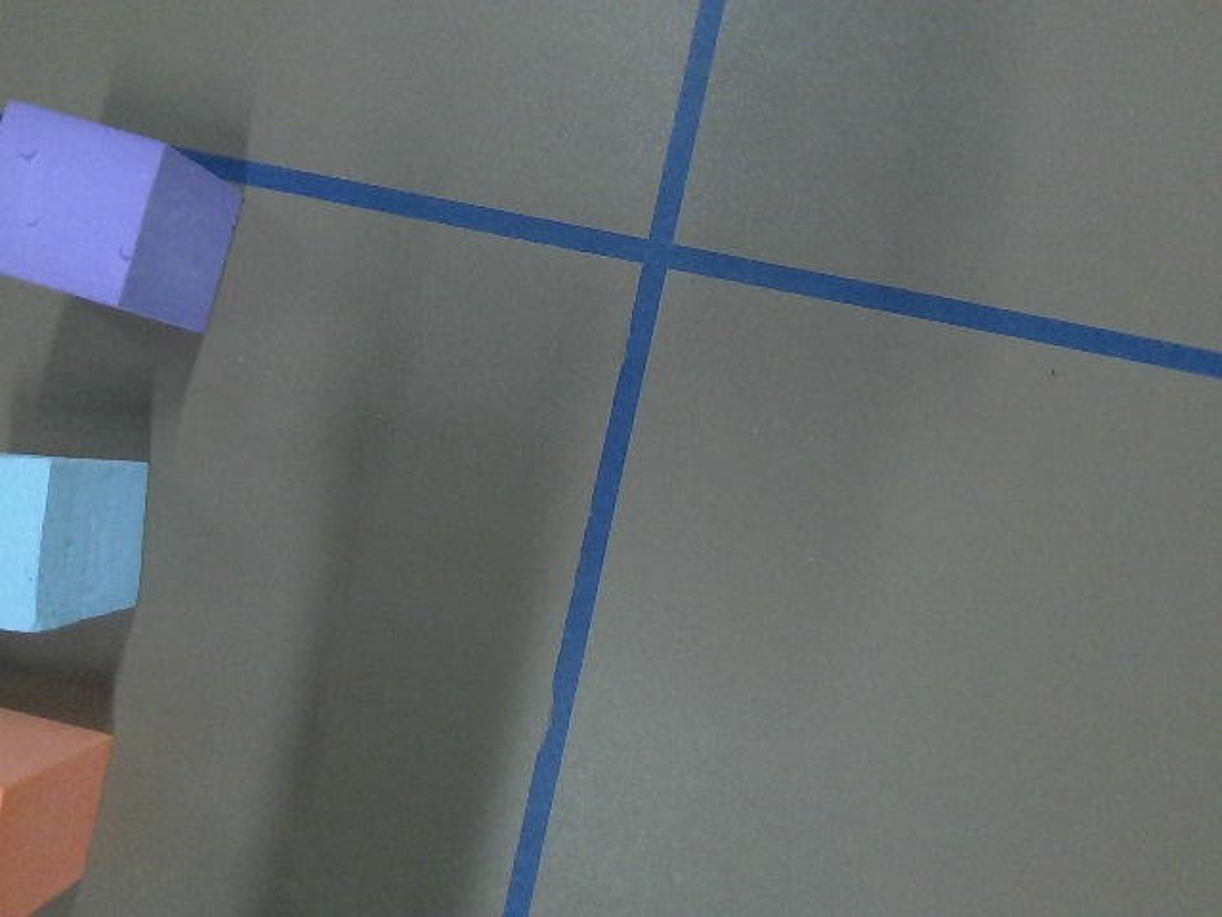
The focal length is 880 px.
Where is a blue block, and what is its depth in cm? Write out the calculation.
Pixel: (67, 543)
Opposite edges: (74, 459), (74, 623)
Apparent size = 623 - 459 = 164 px
True size ~ 6.2 cm
Distance from the camera = focal length * true size / apparent size = 880 * 6.2 / 164 = 33.3 cm
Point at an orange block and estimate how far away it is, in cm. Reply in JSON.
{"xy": [48, 801], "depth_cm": 32.8}
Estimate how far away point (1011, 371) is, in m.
0.356
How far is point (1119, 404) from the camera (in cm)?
35.4
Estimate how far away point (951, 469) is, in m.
0.356
